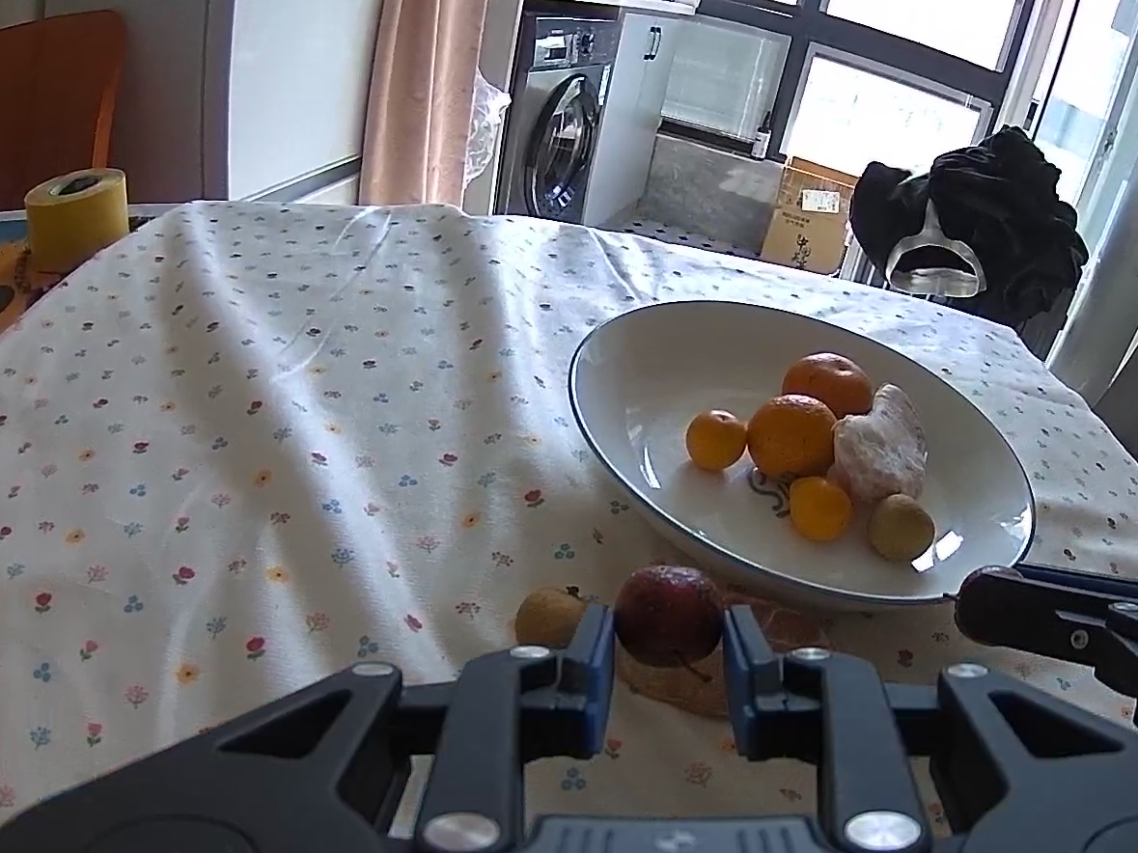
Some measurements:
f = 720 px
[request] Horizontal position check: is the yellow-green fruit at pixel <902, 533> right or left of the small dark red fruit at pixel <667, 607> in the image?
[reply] Right
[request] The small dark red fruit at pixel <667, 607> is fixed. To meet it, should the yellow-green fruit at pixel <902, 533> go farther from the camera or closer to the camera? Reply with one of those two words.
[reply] Closer
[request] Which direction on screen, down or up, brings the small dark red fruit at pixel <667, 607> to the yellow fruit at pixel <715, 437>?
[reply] Up
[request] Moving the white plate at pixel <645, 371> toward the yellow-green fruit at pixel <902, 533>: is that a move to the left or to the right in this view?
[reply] Right
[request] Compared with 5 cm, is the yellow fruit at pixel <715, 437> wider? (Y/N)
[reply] N
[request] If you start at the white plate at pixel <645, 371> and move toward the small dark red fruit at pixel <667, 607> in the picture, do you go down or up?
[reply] Down
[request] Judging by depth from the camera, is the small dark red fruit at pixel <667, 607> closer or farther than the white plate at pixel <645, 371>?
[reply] Closer
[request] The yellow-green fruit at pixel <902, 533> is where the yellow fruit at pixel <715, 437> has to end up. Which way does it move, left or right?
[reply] Right
